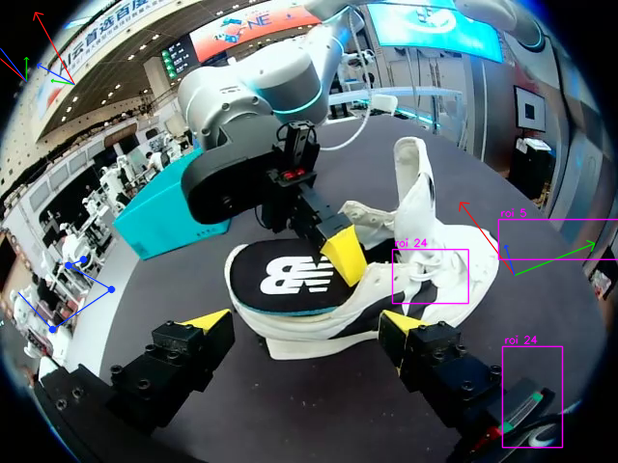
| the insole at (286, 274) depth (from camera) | 13.9 centimeters |
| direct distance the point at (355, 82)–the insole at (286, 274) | 562.8 centimeters |
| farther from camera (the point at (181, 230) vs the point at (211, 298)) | The point at (181, 230) |
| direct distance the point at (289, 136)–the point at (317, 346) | 18.6 centimeters |
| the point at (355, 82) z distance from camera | 398.3 centimeters |
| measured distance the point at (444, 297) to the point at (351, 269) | 9.2 centimeters |
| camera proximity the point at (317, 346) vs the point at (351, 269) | The point at (351, 269) |
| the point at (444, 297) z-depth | 14.1 centimeters |
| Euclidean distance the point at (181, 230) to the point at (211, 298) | 19.3 centimeters |
